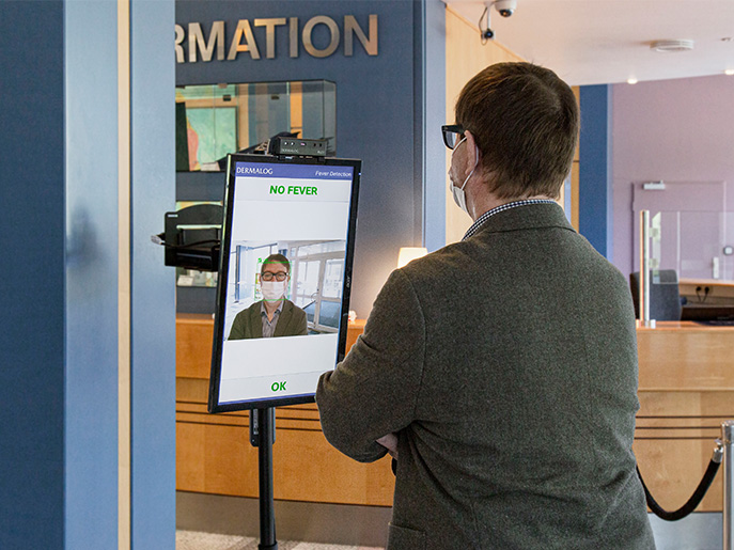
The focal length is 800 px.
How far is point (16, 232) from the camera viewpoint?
83.6 inches

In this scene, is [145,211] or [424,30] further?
[424,30]

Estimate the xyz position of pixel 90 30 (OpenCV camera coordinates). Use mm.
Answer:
(-749, -663, 2171)

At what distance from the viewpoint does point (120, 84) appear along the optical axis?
2330 mm

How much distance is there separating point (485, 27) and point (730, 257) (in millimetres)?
6905

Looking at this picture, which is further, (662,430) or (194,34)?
(194,34)

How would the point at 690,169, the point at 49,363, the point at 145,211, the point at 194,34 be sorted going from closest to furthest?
the point at 49,363, the point at 145,211, the point at 194,34, the point at 690,169

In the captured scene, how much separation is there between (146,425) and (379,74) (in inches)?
125

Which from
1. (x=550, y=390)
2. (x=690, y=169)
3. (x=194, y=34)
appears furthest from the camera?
(x=690, y=169)

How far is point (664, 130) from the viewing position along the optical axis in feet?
40.1

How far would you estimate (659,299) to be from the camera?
8.34m

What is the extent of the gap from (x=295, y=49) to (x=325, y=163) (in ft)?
9.88

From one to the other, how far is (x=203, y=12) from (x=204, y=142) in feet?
2.94

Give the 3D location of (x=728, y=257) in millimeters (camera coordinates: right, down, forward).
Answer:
(5112, -242, 11200)

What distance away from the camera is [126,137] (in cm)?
237

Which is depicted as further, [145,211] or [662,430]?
[662,430]

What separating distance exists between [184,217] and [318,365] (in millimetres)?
597

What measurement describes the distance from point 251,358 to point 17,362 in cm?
62

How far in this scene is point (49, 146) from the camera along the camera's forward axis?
208cm

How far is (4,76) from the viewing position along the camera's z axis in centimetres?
212

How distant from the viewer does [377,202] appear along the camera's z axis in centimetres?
508

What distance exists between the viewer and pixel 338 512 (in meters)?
4.55

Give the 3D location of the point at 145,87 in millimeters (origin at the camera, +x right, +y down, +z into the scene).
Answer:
(-676, -575, 2447)
